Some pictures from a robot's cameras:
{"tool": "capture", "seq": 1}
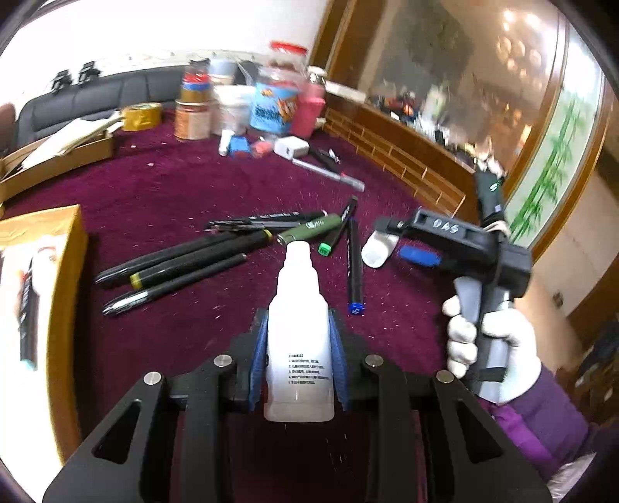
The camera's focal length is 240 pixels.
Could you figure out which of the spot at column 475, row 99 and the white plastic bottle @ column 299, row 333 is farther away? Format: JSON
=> {"value": "spot at column 475, row 99"}
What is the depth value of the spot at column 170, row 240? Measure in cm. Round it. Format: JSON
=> {"value_cm": 22}
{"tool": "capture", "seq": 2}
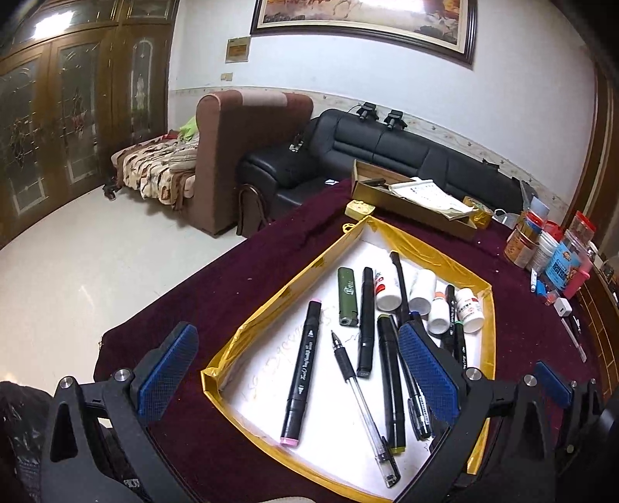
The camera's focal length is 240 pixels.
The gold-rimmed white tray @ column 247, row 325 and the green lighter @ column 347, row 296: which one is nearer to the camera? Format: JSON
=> {"value": "gold-rimmed white tray"}
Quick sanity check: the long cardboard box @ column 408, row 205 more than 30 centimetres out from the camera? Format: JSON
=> {"value": true}
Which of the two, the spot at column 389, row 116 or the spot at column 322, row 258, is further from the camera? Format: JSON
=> {"value": "spot at column 389, row 116"}
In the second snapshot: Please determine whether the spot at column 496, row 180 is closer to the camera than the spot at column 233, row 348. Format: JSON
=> {"value": false}
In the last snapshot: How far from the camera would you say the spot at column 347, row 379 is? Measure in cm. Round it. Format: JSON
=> {"value_cm": 18}
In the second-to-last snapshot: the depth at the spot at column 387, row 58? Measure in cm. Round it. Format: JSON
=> {"value_cm": 102}
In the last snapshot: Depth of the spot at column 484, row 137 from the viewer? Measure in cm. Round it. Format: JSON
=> {"value_cm": 114}
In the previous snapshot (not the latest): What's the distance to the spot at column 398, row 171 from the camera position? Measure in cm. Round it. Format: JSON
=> {"value_cm": 96}
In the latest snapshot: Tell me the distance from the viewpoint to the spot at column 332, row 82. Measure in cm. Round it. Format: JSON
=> {"value_cm": 150}
